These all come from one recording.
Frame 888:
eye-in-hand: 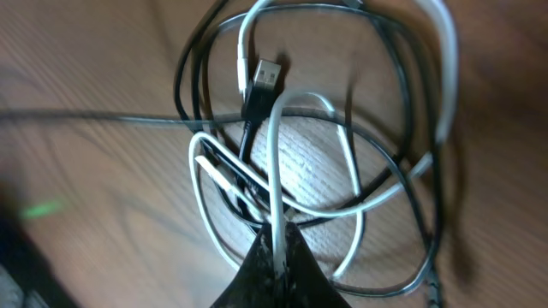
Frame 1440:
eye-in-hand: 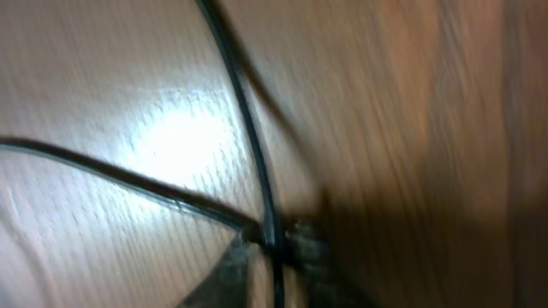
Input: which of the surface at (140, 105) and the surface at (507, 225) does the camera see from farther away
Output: The surface at (140, 105).
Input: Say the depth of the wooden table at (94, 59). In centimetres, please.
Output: 11.0 cm.
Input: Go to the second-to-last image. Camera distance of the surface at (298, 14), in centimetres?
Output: 14.8 cm.
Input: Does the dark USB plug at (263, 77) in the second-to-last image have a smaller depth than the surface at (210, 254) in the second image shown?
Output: No.
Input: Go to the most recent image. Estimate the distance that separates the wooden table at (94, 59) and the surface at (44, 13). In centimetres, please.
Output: 2.9 cm.
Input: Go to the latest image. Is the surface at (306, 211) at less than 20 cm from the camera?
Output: Yes.
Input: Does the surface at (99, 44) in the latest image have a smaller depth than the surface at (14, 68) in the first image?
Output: Yes.
